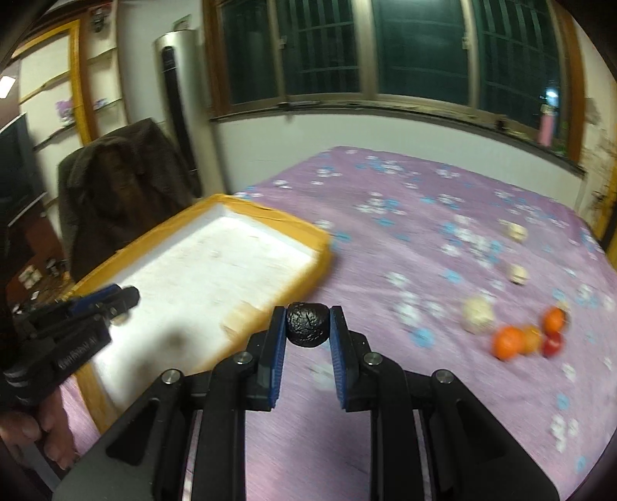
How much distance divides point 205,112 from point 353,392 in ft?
6.507

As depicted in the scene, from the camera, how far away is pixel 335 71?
1.193 metres

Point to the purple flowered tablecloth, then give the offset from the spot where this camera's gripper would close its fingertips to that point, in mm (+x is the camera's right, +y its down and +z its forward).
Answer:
(405, 199), offset (175, -133, 258)

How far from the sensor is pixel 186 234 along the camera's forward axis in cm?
33.0

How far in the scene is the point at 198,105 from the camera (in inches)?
54.97

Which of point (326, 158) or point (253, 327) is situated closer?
point (253, 327)

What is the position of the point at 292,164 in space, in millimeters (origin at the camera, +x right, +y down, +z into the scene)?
(-92, -620, 1556)

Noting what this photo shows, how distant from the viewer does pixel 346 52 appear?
3.489ft

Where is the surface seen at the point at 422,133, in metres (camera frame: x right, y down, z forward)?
(0.598, -0.620, 1.001)

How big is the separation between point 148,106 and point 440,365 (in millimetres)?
2107

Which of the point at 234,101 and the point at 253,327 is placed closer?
the point at 253,327

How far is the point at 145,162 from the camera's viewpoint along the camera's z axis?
2.454ft

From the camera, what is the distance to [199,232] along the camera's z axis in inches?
13.41

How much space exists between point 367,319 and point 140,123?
1044 millimetres

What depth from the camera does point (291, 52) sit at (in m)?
1.196

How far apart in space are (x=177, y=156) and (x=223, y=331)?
3.168 ft

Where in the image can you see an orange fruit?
(508,341)

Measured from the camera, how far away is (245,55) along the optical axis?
1.309 metres

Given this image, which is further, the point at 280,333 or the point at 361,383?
the point at 280,333
